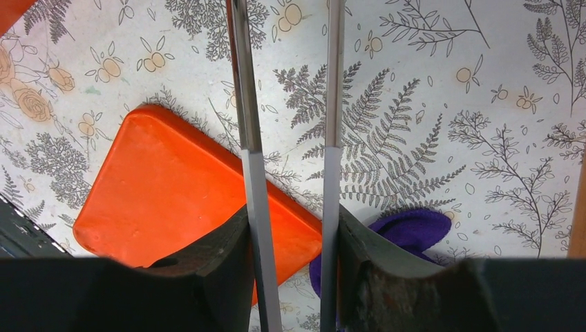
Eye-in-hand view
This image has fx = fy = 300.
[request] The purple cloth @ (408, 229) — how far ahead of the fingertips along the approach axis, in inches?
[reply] 1.1 inches
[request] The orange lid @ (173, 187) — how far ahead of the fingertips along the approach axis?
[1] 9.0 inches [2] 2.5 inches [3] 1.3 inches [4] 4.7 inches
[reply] 2
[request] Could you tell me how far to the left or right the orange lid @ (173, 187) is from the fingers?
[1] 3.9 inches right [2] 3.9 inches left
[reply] 2
